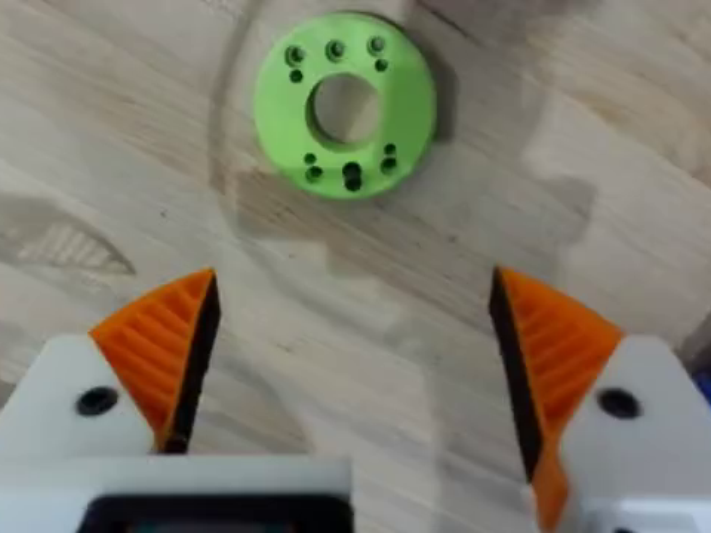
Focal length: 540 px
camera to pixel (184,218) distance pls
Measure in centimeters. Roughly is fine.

That's 31 cm.

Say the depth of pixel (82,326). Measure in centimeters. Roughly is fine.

Depth: 34 cm.

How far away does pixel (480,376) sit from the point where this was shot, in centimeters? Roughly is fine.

Roughly 35 cm.

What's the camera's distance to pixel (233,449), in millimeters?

Somewhere near 386 mm.

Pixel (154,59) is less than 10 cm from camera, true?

no

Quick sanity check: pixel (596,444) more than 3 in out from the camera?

yes

